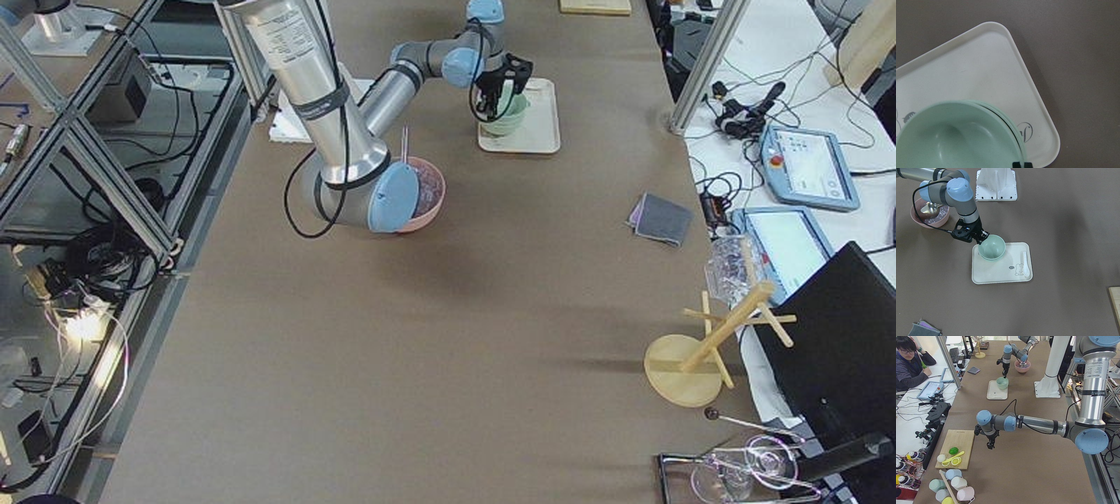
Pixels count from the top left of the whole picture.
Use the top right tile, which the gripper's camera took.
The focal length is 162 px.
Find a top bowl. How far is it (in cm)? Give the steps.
Position in the image: (959, 140)
Endpoints: (899, 134), (1020, 134)
Size in pixels = 1020 - 899 = 121 px
Actual size ≈ 15.0 cm
Depth = focal length × actual size / size in pixels = 162 × 15.0 / 121 = 20.1 cm
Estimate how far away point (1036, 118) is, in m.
0.232
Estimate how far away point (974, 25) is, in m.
0.258
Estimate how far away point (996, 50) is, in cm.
24.8
